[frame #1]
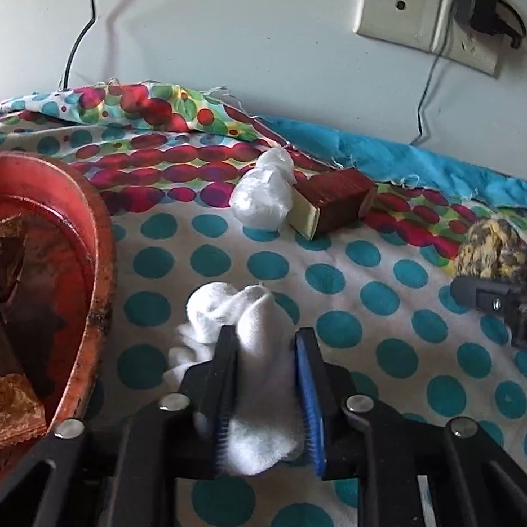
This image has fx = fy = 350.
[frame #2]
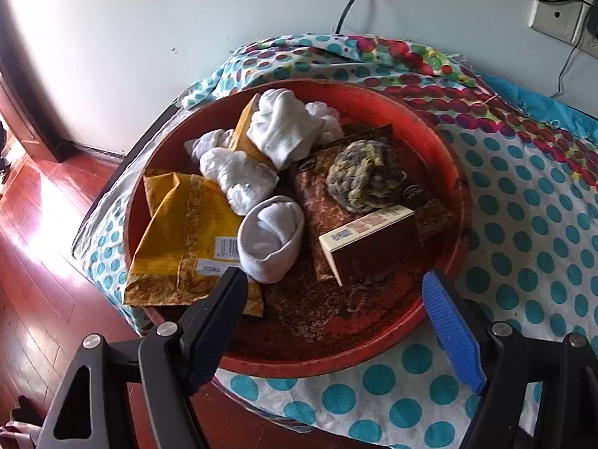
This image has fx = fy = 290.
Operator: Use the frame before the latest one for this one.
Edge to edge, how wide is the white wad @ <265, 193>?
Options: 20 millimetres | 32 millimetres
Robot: 32 millimetres
